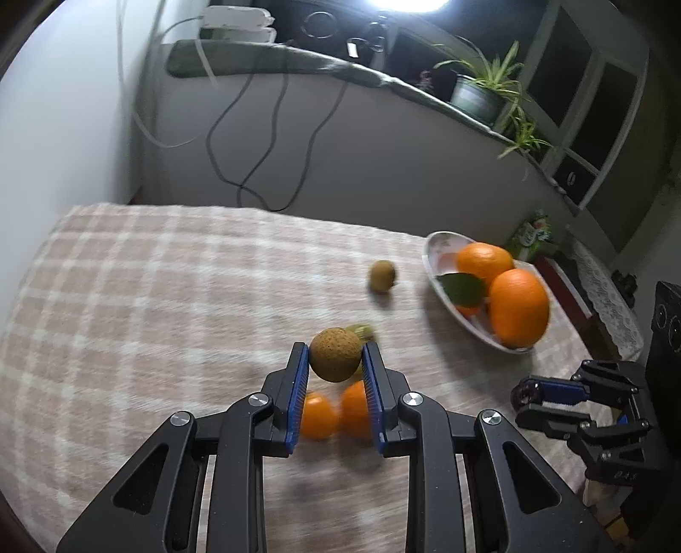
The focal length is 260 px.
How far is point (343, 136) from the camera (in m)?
0.48
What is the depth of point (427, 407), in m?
0.07
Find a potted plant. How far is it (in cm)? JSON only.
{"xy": [481, 94], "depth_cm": 46.8}
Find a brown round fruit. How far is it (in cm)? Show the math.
Position in the image: (335, 354)
Edges: (329, 381), (339, 327)
Span in pixels = sqrt((339 - 329)^2 + (381 - 327)^2) = 55 px
Real span ≈ 2.5 cm
Depth = focal length * real span / span in pixels = 260 * 2.5 / 55 = 11.8 cm
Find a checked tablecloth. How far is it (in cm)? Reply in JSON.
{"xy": [149, 298], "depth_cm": 16.2}
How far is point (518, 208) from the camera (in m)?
0.73
